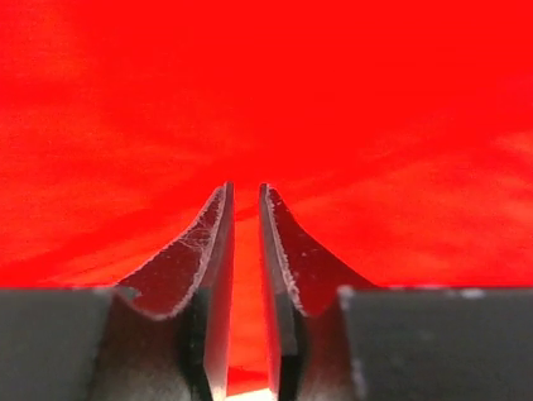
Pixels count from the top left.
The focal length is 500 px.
**Test item: indicate whether the red cloth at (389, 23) is located left or right of the gripper.**
right

**In the direction the gripper is pointing, how far off is the red cloth?**
2.9 in

